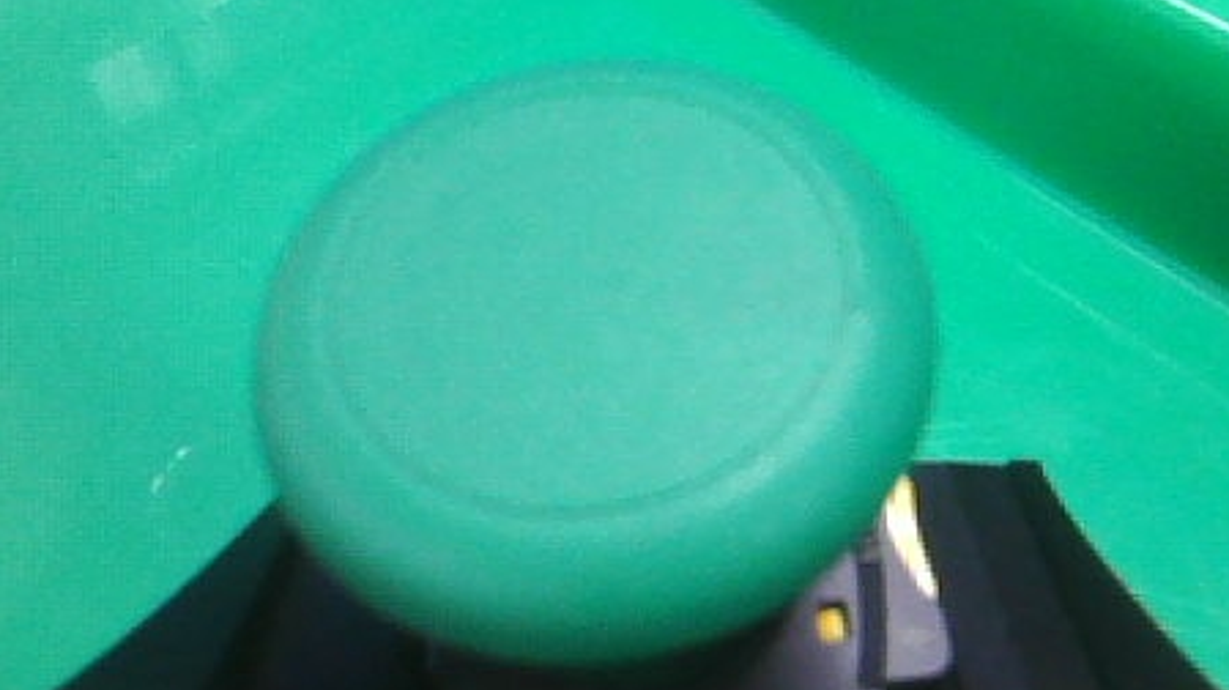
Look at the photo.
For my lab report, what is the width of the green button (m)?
Best guess: 0.035 metres.
